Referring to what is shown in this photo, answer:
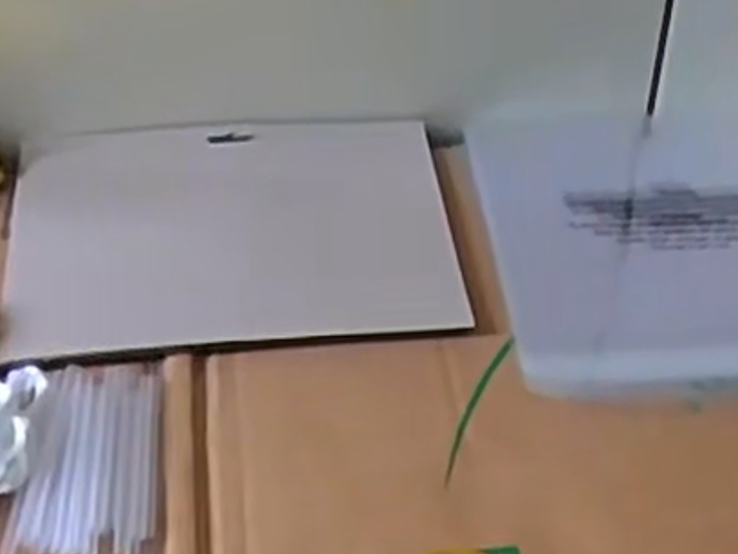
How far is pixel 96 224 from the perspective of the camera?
60.4 cm

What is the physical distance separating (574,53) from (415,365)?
1.036 ft

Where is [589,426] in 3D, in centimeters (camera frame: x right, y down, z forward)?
(9.0, 6.1, 49.6)

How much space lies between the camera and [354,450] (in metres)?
0.49

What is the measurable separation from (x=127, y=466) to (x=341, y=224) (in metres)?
0.17

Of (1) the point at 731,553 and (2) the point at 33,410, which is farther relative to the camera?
(2) the point at 33,410

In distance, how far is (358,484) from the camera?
0.48 m

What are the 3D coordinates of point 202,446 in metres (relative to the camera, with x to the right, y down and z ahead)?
(-0.065, 0.067, 0.495)

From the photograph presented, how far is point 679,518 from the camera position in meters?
0.46

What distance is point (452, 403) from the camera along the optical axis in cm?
51.1

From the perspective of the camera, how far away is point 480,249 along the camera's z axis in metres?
0.59

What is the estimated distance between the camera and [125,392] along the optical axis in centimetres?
51.0

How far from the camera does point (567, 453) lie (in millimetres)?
485

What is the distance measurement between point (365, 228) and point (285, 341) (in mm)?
78

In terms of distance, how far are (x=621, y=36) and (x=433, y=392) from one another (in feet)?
1.08

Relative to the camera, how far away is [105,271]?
57.7 centimetres

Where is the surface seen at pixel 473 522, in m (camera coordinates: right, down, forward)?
(0.040, 0.093, 0.463)

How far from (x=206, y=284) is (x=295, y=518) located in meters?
0.14

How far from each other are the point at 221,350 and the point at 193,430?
5.0 cm
